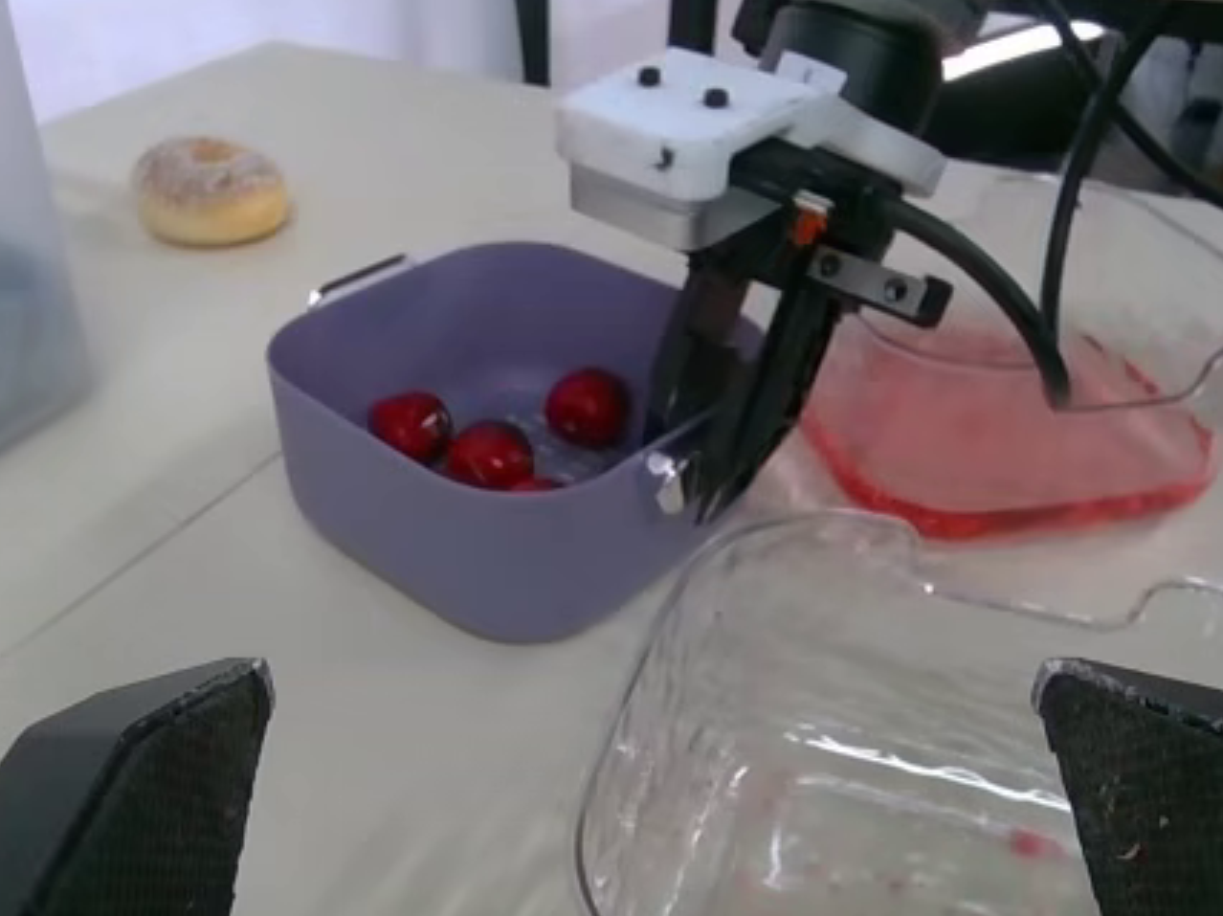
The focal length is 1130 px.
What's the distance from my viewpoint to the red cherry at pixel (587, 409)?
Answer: 40.9 centimetres.
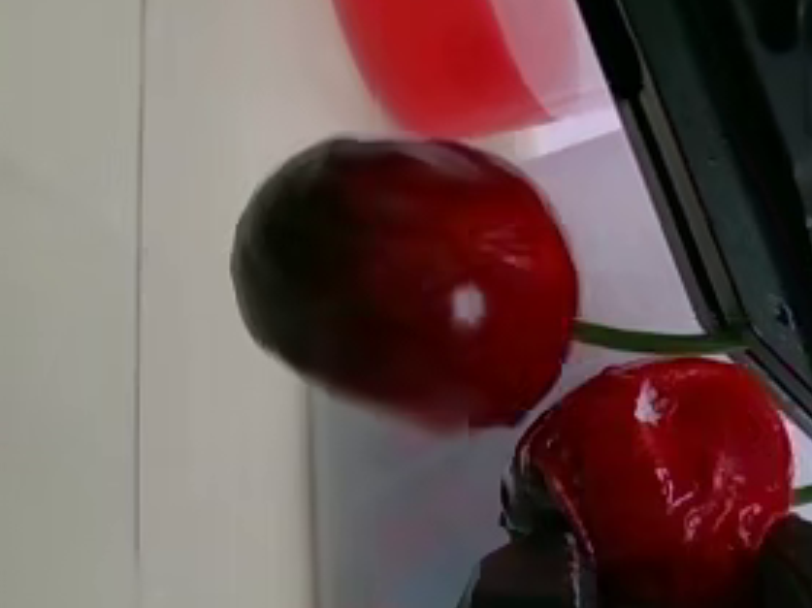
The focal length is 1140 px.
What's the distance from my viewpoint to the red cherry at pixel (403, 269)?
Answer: 10.0 centimetres.
